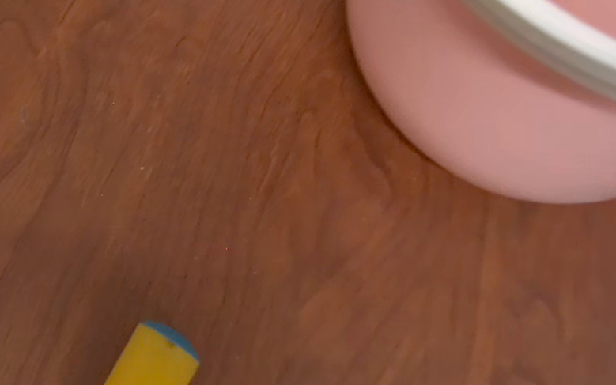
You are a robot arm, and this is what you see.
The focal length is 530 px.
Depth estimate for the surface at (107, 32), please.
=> 23.0 centimetres
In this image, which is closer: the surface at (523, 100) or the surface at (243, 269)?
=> the surface at (523, 100)
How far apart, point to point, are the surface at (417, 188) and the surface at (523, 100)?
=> 7.9 centimetres
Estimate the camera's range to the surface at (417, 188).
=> 25.6 centimetres
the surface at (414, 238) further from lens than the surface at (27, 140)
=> yes
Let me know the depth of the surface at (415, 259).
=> 24.5 centimetres
